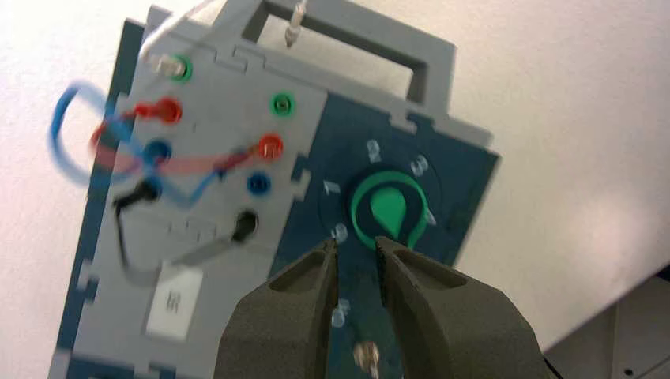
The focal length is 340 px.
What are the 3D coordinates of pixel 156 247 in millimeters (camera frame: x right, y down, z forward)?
(-104, 33, 199)

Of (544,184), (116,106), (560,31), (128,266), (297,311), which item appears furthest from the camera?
(544,184)

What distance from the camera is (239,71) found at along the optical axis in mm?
181

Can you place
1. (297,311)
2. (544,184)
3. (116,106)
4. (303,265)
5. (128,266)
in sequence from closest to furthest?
(297,311) → (303,265) → (116,106) → (128,266) → (544,184)

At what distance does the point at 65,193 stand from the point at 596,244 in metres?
0.472

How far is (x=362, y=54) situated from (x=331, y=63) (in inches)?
0.99

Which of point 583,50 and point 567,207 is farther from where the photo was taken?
point 567,207

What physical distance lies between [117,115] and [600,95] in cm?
36.4

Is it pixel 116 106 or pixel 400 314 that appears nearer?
pixel 400 314

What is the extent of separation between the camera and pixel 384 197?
7.14 inches

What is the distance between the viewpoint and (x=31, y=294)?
288 millimetres

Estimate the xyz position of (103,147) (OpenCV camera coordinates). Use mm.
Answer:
(-125, -24, 184)

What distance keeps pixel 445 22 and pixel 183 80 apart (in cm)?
20.3

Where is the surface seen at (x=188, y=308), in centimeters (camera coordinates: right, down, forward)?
(-8.9, 7.2, 20.9)

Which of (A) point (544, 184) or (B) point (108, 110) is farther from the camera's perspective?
(A) point (544, 184)

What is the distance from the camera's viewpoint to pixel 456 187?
0.675 feet

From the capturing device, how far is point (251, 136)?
189 mm

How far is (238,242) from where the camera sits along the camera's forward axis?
0.662 ft

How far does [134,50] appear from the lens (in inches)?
6.90

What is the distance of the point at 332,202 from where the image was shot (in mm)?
201

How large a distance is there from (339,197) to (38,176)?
246 mm

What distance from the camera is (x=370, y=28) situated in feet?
0.596

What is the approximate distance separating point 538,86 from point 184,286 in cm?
31.0
